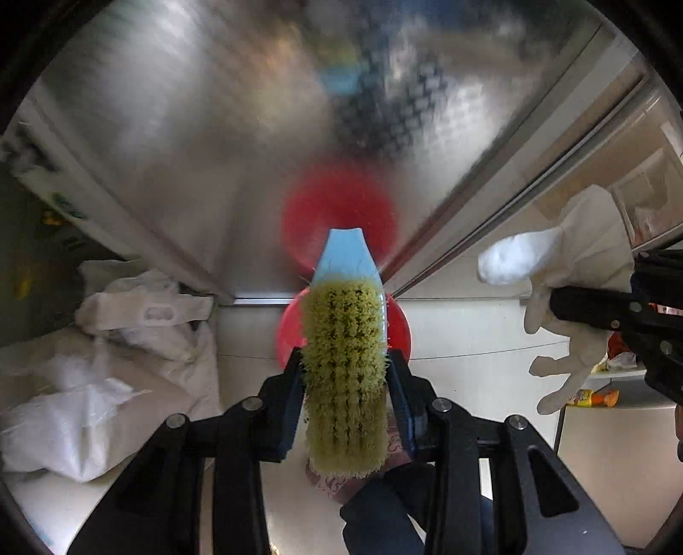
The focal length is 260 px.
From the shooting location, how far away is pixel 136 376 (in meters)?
0.319

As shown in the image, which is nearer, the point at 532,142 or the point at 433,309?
the point at 532,142

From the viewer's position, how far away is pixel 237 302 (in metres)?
0.573

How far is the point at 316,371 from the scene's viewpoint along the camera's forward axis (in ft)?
0.322

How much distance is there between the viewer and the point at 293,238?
283mm

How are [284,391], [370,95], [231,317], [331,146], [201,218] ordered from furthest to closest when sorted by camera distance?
[231,317], [201,218], [331,146], [370,95], [284,391]

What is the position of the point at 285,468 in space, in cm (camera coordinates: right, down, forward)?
(-13.8, 42.6, 49.2)

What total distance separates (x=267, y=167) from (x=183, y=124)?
2.77 inches

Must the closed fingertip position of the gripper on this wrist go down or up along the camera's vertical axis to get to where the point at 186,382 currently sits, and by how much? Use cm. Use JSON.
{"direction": "down", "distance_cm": 15.9}

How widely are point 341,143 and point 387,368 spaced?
0.441 feet

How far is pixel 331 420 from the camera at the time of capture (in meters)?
0.095

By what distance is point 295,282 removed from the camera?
450 millimetres

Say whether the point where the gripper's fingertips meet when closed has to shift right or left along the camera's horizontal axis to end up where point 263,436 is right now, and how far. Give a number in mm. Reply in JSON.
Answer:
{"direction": "left", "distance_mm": 24}

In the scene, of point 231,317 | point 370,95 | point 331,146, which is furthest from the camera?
point 231,317

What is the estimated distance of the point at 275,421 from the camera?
0.233ft

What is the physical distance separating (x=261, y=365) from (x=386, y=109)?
592 mm

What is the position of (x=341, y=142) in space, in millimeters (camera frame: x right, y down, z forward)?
(-2, -91, 149)

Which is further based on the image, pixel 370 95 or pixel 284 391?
pixel 370 95

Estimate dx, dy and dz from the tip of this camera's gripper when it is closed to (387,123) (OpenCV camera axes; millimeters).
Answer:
(26, -131, 1)

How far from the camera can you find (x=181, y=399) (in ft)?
1.328

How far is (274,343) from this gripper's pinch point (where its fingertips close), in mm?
514

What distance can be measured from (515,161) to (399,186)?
96mm

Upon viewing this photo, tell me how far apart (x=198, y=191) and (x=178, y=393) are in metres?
0.421

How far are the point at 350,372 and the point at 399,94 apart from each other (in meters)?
0.138

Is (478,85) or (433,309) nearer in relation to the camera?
(478,85)

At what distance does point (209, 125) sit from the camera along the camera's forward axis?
0.386ft

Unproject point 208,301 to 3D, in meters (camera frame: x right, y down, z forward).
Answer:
(-0.273, 0.030, 0.475)
